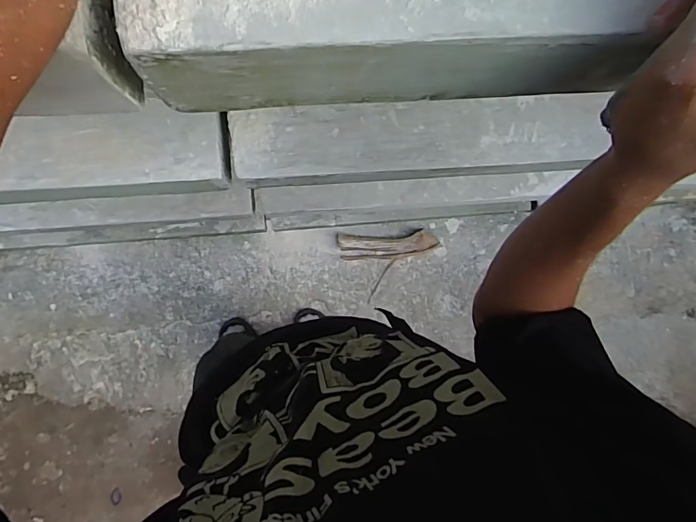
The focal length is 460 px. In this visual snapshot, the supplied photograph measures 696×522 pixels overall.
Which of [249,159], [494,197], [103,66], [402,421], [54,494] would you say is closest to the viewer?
[103,66]

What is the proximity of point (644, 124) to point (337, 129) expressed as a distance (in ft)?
1.03

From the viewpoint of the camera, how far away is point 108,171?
1.477 feet

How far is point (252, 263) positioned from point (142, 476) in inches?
29.94

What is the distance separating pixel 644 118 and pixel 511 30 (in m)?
0.07

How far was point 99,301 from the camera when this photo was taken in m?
1.48

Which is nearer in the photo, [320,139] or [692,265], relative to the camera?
[320,139]

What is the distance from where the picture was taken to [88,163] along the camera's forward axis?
0.45 m

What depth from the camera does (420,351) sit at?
407mm

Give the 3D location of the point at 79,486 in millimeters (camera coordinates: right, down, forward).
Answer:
(-861, 723, 1464)

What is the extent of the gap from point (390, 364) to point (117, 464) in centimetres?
143.3

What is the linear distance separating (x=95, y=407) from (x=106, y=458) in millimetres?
165

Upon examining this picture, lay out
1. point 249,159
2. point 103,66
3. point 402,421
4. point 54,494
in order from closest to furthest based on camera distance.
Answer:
point 103,66
point 402,421
point 249,159
point 54,494

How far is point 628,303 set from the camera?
1.57 meters

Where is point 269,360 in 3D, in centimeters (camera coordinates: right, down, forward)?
(-9.7, 12.3, 56.4)

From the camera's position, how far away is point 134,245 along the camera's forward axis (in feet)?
4.82

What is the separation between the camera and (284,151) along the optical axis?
463 millimetres

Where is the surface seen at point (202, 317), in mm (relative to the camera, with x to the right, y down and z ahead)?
(-481, 188, 1513)

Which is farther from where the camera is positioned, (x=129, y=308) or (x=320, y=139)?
(x=129, y=308)

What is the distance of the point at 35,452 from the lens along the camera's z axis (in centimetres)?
147.5

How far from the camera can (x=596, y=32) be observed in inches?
7.78

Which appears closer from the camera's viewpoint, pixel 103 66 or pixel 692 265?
pixel 103 66

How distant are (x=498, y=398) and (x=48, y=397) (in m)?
1.61
